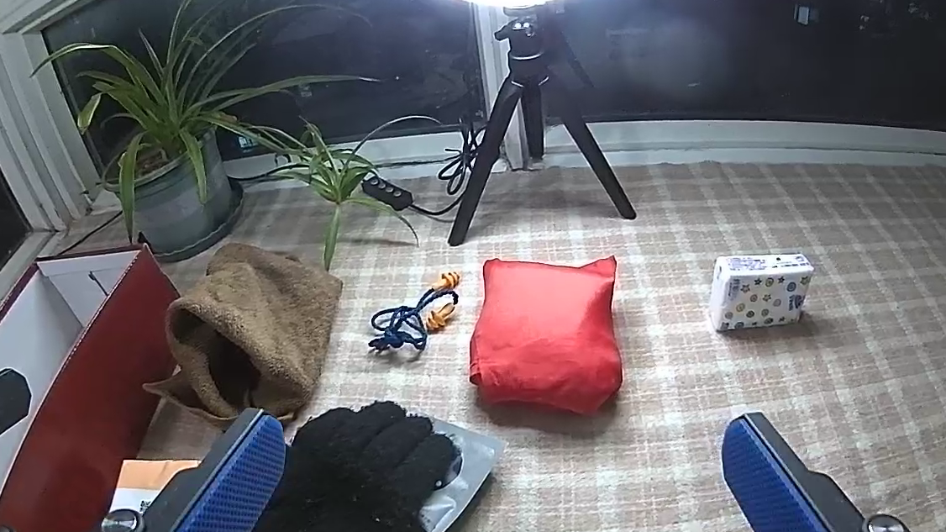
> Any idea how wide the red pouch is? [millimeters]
Approx. 98 mm.
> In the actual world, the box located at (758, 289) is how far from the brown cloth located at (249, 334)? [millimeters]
Approx. 364 mm.
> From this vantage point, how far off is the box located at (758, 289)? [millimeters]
Approx. 349 mm.
